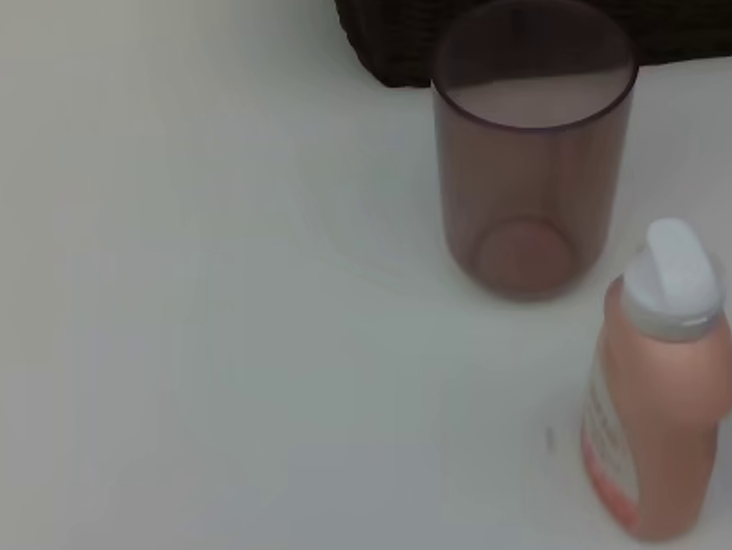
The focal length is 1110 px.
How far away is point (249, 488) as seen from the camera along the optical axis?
401 millimetres

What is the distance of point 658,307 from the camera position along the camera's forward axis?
302 millimetres

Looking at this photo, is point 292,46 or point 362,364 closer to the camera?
point 362,364

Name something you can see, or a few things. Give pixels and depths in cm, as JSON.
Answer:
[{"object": "bottle", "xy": [659, 397], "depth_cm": 31.4}]

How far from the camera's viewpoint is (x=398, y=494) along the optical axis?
396 mm

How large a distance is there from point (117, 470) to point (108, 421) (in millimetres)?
22

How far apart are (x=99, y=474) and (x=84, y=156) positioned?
0.166 m

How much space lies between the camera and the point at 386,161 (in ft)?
1.644

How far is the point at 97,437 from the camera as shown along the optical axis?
1.373ft

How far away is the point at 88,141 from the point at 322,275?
0.446 ft

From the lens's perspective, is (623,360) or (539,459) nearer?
(623,360)

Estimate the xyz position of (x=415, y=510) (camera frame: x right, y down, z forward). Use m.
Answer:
(0.018, 0.084, 0.392)

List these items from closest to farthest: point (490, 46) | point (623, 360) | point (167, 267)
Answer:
point (623, 360), point (490, 46), point (167, 267)

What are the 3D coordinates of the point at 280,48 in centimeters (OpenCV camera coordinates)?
(-4.2, -11.0, 55.3)

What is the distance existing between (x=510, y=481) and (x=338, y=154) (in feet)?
0.593

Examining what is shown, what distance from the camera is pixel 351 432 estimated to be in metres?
0.414

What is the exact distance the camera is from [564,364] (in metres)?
0.427

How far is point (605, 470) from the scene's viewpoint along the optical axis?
37.0 centimetres
